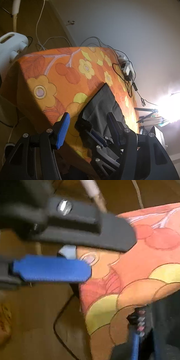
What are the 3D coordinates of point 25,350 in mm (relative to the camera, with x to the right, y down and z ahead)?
(-239, 260, 526)

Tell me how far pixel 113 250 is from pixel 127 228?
1.4 centimetres

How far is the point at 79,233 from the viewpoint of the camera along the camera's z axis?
0.068 m

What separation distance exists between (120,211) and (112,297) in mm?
797

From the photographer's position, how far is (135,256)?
0.180 m

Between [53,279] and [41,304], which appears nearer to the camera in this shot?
[53,279]

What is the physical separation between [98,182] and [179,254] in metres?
1.245

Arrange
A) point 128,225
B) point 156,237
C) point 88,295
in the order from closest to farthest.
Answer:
1. point 128,225
2. point 88,295
3. point 156,237

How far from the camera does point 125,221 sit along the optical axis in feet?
0.262

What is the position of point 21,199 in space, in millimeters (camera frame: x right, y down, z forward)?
(-23, -22, 49)

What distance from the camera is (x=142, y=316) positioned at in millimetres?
117

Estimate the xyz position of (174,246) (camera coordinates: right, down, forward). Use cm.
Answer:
(9.1, -2.8, 17.4)

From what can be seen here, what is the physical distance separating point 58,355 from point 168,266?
17.95 inches

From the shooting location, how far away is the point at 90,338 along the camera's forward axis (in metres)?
0.133

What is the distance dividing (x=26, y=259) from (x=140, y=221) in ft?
0.533

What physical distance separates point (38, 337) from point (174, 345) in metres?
0.530

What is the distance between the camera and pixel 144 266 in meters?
0.167

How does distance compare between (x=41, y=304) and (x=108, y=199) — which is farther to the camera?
(x=108, y=199)

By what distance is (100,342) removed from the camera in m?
0.128

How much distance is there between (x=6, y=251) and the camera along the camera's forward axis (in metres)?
0.956

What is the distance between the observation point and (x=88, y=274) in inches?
5.24

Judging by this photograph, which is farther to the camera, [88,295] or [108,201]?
[108,201]

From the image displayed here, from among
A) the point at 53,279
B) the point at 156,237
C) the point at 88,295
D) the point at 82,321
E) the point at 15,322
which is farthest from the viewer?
the point at 15,322
